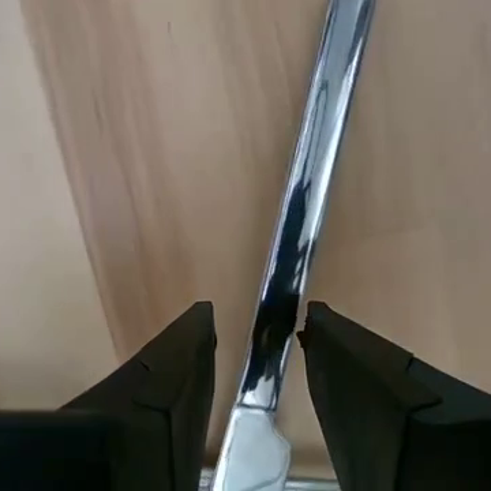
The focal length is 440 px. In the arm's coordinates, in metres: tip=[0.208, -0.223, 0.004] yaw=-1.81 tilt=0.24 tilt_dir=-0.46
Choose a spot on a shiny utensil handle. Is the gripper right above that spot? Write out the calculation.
Shiny utensil handle: at (299, 205)
Where the gripper would land: (255, 316)
Offset right in the image ≈ 0.011 m
Offset up in the image ≈ 0.030 m
Image right, in the arm's axes = (cos(yaw), sin(yaw)) = (cos(-1.81), sin(-1.81)) = (-0.237, -0.972)
Image up, in the arm's axes = (-sin(yaw), cos(yaw)) = (0.972, -0.237)
Move = offset right · image right + offset up · image up = 0.011 · (-0.237, -0.972) + 0.030 · (0.972, -0.237) = (0.027, -0.018) m
Goal = tip + move = (0.208, -0.223) + (0.027, -0.018) = (0.235, -0.241) m
Length of the move = √(0.027² + (-0.018)²) = 0.032 m
Lined up (within 0.02 m)? 0.032 ≥ 0.02, so no
